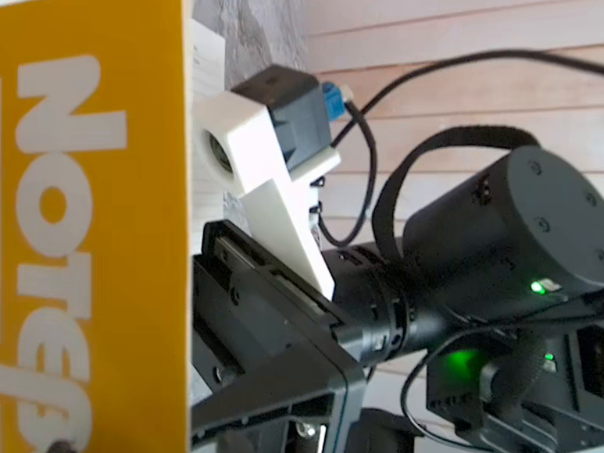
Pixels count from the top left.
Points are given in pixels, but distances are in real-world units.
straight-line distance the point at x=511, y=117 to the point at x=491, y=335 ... 51.0 centimeters
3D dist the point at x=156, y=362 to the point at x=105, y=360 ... 1.0 centimeters
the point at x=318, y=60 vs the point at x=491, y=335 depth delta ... 46.8 centimeters
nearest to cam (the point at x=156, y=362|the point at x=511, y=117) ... The point at x=156, y=362
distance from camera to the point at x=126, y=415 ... 8.5 centimeters
